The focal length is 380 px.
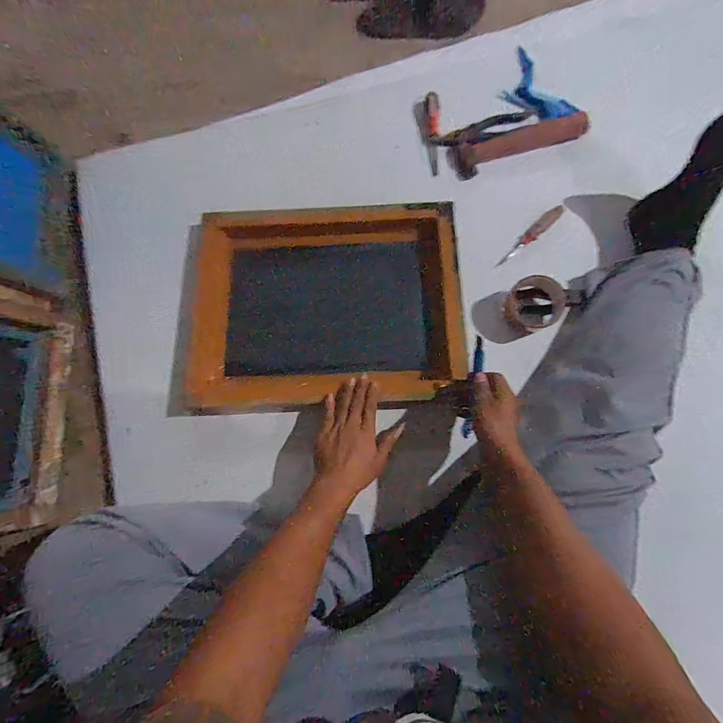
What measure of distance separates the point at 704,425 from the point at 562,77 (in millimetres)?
676

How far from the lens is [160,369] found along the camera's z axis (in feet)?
2.078

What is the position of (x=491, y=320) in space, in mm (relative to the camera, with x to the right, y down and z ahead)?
(221, -70, 644)

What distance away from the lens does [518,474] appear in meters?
0.475

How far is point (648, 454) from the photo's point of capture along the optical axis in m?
0.480

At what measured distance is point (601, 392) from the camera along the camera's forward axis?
20.71 inches

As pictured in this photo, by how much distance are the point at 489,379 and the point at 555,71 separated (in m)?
0.661

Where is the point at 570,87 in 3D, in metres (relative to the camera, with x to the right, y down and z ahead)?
(0.399, -0.522, 0.720)

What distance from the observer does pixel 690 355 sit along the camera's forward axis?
20.09 inches

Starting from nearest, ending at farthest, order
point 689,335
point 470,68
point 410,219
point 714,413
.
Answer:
point 714,413 < point 689,335 < point 410,219 < point 470,68

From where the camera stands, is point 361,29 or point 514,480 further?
point 361,29

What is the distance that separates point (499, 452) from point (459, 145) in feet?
1.910

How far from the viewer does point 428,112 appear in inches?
28.75

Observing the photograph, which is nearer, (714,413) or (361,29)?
(714,413)

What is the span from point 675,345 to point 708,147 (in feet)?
0.894

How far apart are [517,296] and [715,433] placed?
0.311 meters

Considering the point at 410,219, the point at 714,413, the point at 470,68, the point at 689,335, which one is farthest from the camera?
the point at 470,68

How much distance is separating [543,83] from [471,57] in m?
0.156

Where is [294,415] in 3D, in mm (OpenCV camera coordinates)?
(-110, 90, 622)

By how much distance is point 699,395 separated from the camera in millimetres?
488

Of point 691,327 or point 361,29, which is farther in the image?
point 361,29

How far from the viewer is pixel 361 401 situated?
1.900 feet

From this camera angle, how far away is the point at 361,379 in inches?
23.33
